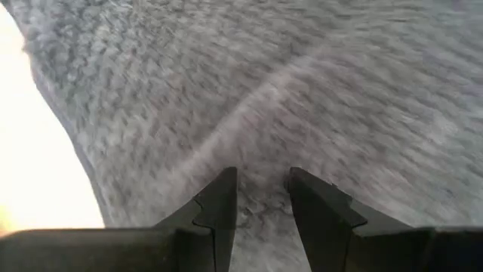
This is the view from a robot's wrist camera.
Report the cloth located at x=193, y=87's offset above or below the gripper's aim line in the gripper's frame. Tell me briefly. Looks like 1.5 in up.
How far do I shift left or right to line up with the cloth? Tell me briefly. Looks like 1.3 in to the left.
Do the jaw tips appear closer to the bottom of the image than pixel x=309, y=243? No.
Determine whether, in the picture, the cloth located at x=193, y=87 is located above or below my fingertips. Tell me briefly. The cloth located at x=193, y=87 appears above the fingertips in the picture.
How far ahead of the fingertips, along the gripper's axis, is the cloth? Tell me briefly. Around 0.8 in to go.
